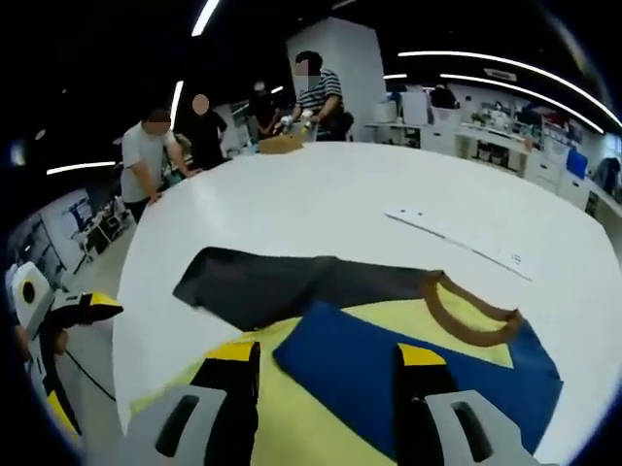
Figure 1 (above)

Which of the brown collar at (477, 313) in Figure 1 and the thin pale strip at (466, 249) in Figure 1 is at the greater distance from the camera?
thin pale strip
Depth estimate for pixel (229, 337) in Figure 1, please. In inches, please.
8.3
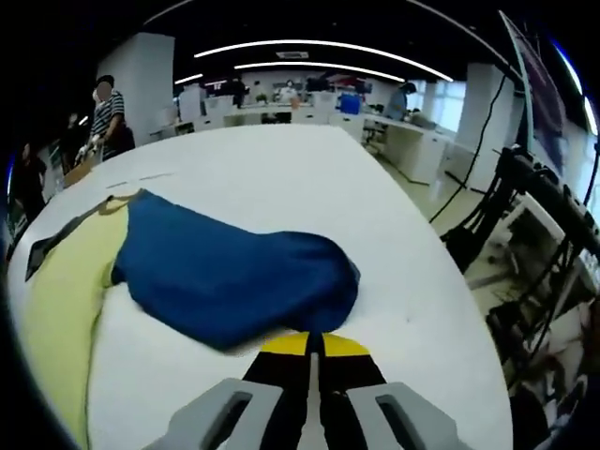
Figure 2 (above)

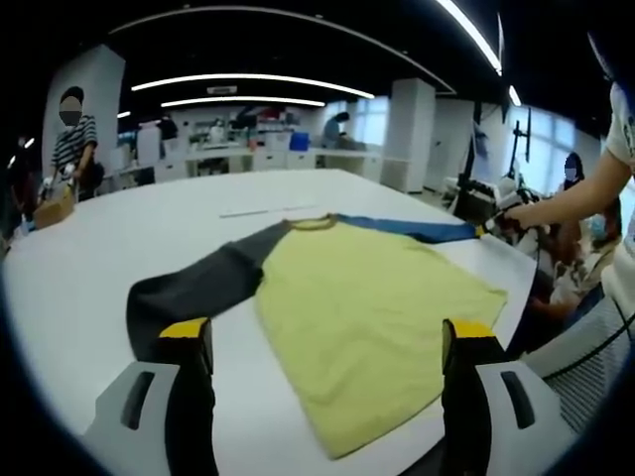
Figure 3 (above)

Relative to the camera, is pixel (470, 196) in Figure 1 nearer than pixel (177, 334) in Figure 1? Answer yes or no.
No.
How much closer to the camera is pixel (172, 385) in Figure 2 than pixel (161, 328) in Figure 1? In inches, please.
5.6
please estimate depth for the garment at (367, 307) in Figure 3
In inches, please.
10.2
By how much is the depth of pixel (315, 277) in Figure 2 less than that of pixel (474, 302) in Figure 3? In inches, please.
4.7
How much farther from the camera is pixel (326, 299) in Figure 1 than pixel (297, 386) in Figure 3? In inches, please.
3.2
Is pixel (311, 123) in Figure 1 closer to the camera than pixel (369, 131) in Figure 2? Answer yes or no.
Yes.
